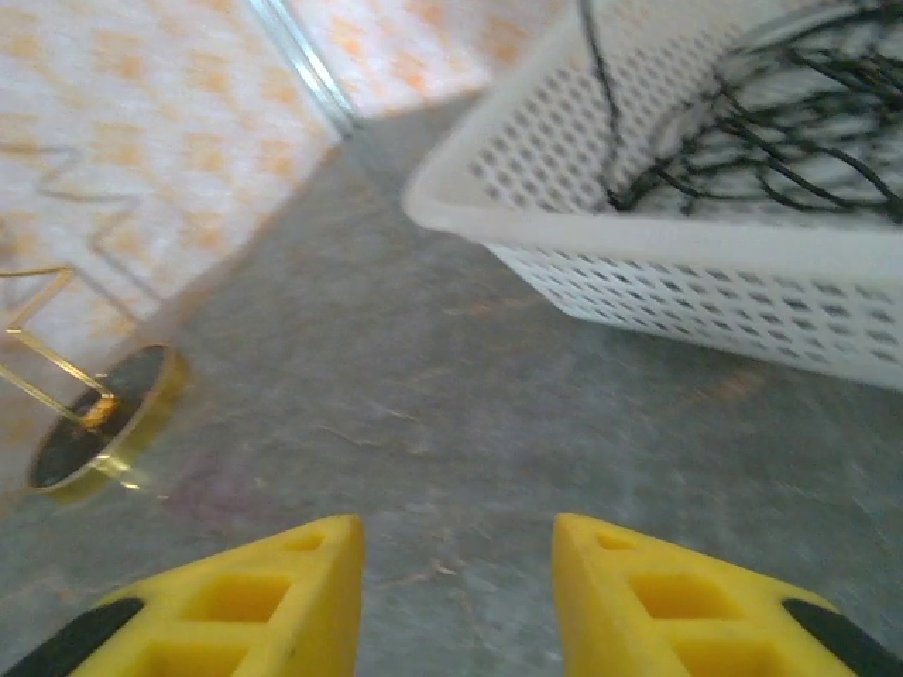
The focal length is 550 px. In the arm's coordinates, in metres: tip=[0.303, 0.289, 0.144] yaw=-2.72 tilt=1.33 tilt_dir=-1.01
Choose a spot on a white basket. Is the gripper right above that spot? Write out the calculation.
White basket: at (826, 303)
Where the gripper would land: below the image
Error right in the image ≈ 0.088 m
Error up in the image ≈ 0.078 m
Image right, in the arm's axes = (cos(yaw), sin(yaw)) = (cos(-2.72), sin(-2.72)) = (-0.912, -0.409)
Image up, in the arm's axes = (-sin(yaw), cos(yaw)) = (0.409, -0.912)
Move = error right × image right + error up × image up = 0.088 × (-0.912, -0.409) + 0.078 × (0.409, -0.912) = (-0.048, -0.107) m
Target = tip + move = (0.303, 0.289) + (-0.048, -0.107) = (0.255, 0.182) m
Distance to move = √((-0.048)² + (-0.107)²) = 0.117 m
Lined up (within 0.02 m)? 0.117 ≥ 0.02, so no
